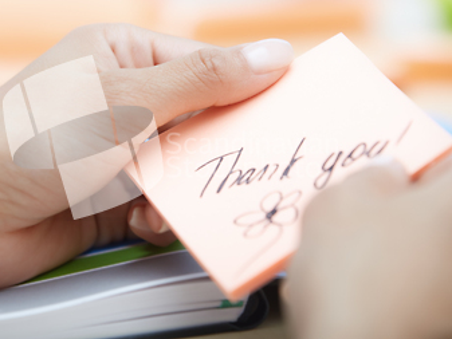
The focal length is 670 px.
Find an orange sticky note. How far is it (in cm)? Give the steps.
Position in the image: (282, 160)
Edges: (172, 227), (397, 90)
Size in the image = √((397 − 172)² + (227 − 90)²) = 263 px
Real size ≈ 7.4 cm
Distance from the camera = focal length × real size ÷ size in the image = 670 × 7.4 ÷ 263 = 18.9 cm
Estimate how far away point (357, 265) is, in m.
0.15
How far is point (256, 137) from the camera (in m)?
0.20
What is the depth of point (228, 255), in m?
0.17
